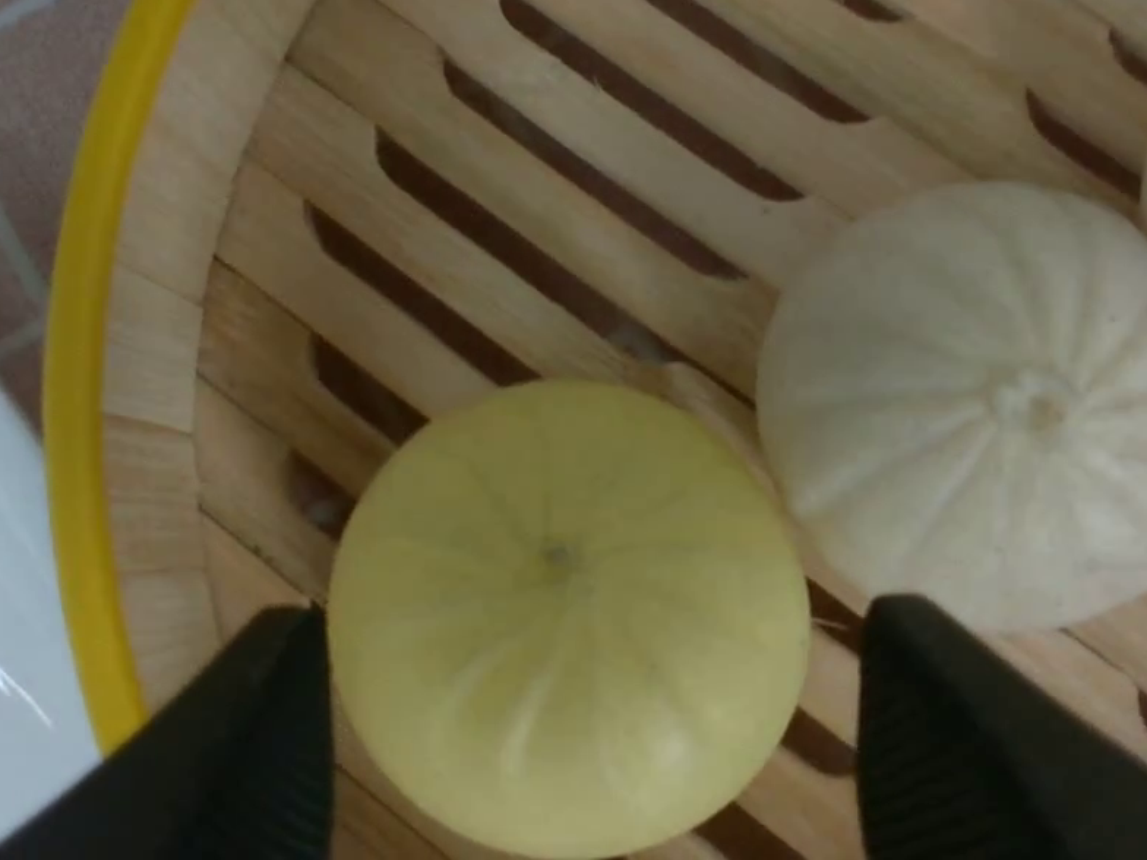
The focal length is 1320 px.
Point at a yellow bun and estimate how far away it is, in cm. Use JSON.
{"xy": [566, 597], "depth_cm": 14.1}
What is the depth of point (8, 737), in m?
0.202
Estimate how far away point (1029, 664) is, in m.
0.169
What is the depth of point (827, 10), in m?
0.186
